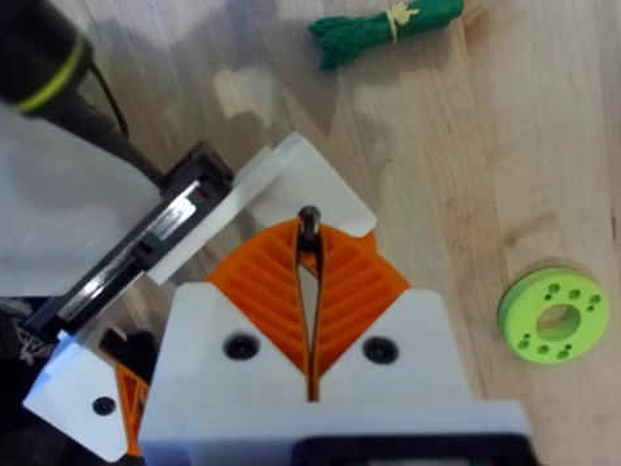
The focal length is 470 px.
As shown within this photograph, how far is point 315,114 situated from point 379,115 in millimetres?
49

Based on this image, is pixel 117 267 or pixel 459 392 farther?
pixel 117 267

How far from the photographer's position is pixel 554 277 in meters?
0.392

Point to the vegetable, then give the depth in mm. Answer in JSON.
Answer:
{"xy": [382, 23], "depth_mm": 318}

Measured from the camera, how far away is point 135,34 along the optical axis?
33.1 cm

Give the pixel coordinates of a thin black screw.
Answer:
(308, 216)

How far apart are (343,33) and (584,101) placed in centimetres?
19.2

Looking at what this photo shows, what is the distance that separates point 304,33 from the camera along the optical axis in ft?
1.100

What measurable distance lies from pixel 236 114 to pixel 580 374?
0.392 m

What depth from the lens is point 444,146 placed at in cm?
36.8

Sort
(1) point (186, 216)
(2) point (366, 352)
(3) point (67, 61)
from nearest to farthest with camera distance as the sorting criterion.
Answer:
(3) point (67, 61) < (2) point (366, 352) < (1) point (186, 216)

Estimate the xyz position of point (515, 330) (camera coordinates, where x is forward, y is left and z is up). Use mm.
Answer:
(407, -173, -83)

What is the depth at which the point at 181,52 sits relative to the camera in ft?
1.105

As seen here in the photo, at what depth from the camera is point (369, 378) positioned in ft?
0.375

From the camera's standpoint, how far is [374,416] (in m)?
0.102

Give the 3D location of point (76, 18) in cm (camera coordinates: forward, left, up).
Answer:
(32.8, 16.5, 15.2)

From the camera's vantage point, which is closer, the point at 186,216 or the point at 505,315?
the point at 186,216

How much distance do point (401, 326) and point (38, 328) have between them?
14.9 cm

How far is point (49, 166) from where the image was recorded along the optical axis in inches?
5.22
